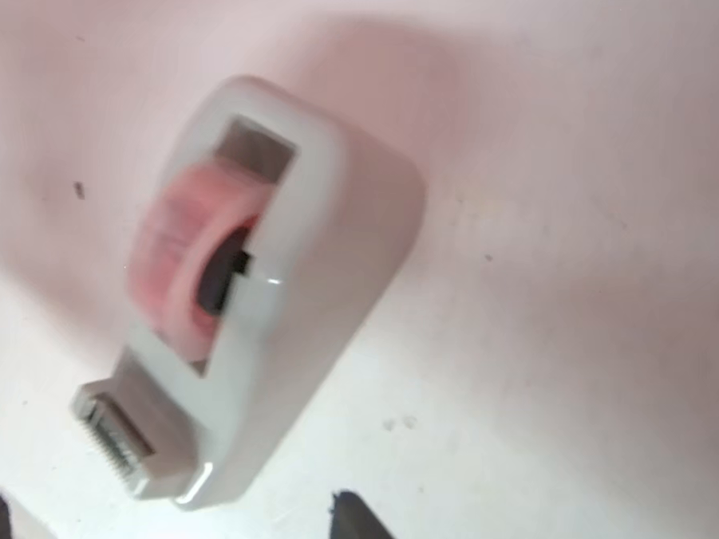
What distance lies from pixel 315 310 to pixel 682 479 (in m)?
0.084

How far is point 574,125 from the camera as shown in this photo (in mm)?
163

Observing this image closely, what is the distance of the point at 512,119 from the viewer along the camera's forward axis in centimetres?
16.7

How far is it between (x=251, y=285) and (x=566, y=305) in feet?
0.259

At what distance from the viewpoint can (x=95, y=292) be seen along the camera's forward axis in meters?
0.210

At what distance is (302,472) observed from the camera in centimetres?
17.5

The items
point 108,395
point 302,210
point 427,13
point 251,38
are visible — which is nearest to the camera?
point 302,210

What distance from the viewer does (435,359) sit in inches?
6.59

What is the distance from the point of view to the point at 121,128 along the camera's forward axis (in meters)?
0.215

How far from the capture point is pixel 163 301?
13.2 cm

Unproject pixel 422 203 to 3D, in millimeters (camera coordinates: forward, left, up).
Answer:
(169, -16, 18)

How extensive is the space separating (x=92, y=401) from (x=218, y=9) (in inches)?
5.88

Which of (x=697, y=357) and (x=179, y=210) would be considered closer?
(x=179, y=210)

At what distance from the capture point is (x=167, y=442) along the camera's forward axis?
14.8 centimetres

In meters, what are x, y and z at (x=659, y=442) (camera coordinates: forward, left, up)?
(0.152, -0.062, -0.035)

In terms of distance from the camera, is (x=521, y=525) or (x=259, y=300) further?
(x=521, y=525)

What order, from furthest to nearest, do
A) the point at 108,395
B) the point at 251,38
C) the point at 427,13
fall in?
the point at 251,38
the point at 427,13
the point at 108,395

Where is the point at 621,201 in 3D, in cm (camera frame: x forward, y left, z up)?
(15.8, -5.9, 1.7)

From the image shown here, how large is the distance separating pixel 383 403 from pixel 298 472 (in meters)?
0.035

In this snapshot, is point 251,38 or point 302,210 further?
point 251,38

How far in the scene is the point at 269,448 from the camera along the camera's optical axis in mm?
173

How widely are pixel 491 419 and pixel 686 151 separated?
0.075 metres

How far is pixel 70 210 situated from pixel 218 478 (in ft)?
0.447
